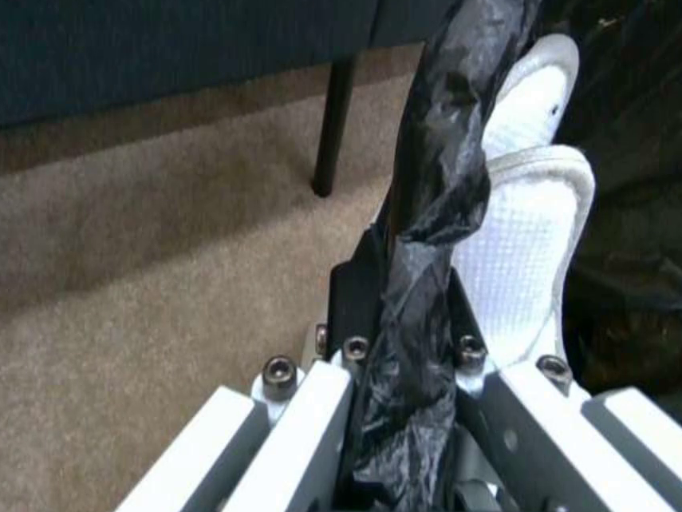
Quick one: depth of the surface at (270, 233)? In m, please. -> ~0.459 metres
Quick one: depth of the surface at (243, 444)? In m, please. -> ~0.079 metres
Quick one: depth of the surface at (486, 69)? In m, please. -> ~0.102 metres
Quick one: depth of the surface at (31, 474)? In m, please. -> ~0.327 metres
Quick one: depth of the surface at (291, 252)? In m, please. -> ~0.455 metres
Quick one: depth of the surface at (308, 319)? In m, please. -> ~0.430 metres
